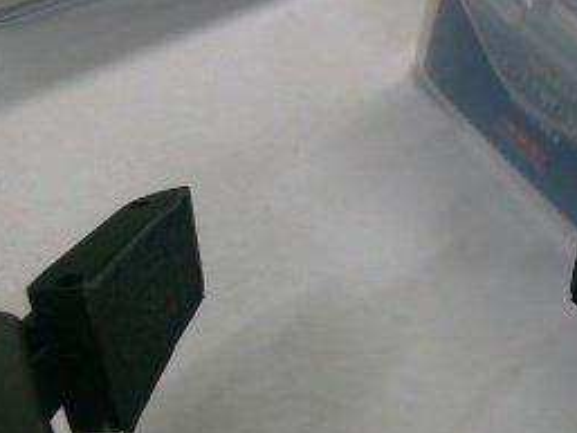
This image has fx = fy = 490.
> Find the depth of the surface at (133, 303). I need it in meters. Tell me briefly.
0.081m.
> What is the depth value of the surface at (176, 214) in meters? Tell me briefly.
The camera is 0.096m from the surface at (176, 214).
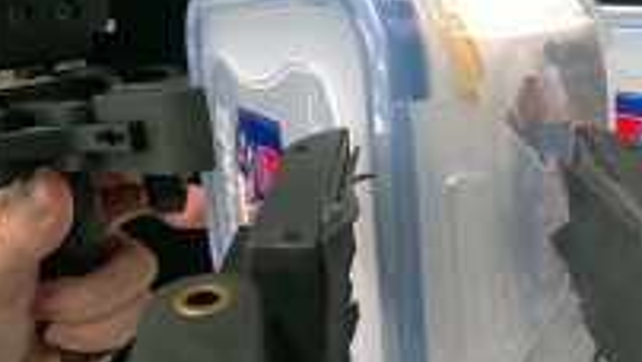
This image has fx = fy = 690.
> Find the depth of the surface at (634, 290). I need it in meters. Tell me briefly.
0.076m.
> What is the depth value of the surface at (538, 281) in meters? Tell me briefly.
The camera is 0.117m from the surface at (538, 281).
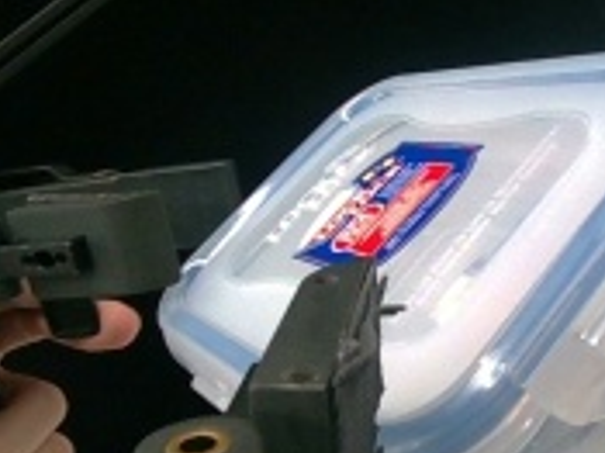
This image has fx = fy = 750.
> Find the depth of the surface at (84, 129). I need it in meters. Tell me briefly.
1.147m.
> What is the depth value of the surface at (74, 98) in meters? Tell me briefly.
The camera is 1.135m from the surface at (74, 98).
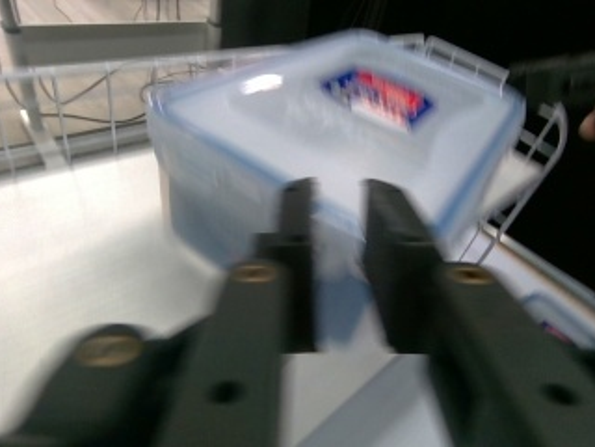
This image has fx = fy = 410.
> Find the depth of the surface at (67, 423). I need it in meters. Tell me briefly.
0.050m.
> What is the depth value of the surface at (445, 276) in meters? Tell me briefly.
The camera is 0.078m from the surface at (445, 276).
